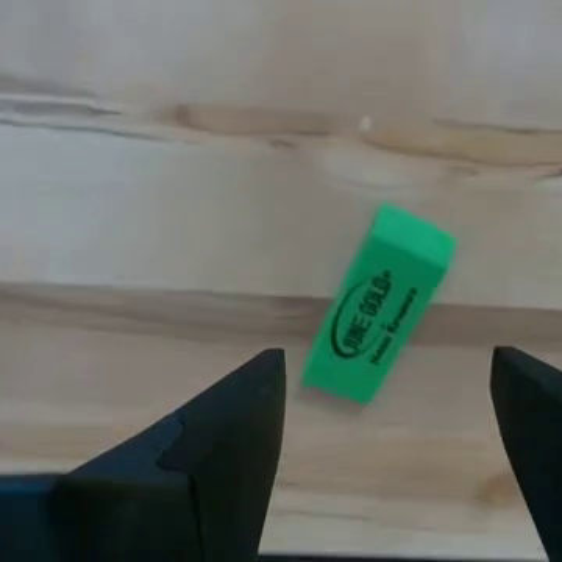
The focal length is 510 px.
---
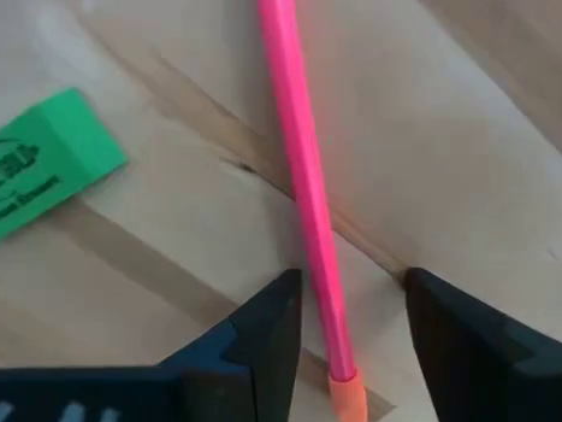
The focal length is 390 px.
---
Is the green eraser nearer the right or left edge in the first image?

Right

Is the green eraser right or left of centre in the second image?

Left

